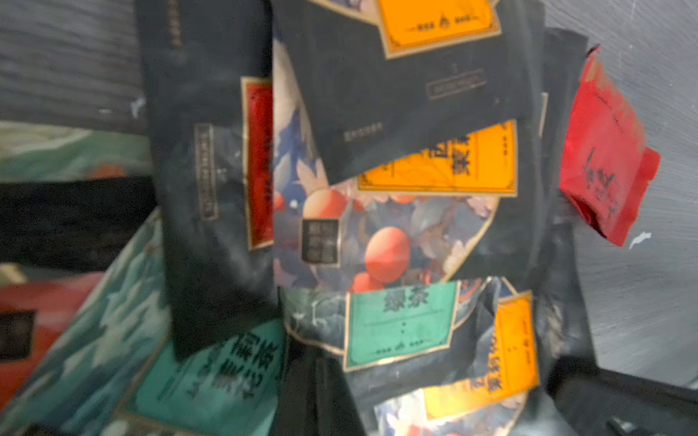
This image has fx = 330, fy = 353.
Is the green-labelled tea bag at pixel (399, 322) further back in the scene than point (559, 309)?
No
Depth to point (13, 390), please.
The range from the camera to point (13, 390) is 57 millimeters.
Let me know how far beyond point (440, 253) point (556, 269) sits along the viewing direction.
The extra depth of point (556, 269) over point (440, 253) is 43 millimeters.
What's the z-distance of point (569, 269) from the camera?
The camera is separated from point (569, 269) by 139 millimeters.
What's the distance to point (471, 430) from the camera position?
Point (471, 430) sits 132 millimeters from the camera.
Could you work out the distance between point (643, 290) and the green-labelled tea bag at pixel (399, 322)?
The distance separating point (643, 290) and the green-labelled tea bag at pixel (399, 322) is roughly 286 millimeters.
Depth to point (643, 290), please.
Point (643, 290) lies at roughly 292 millimeters from the camera.
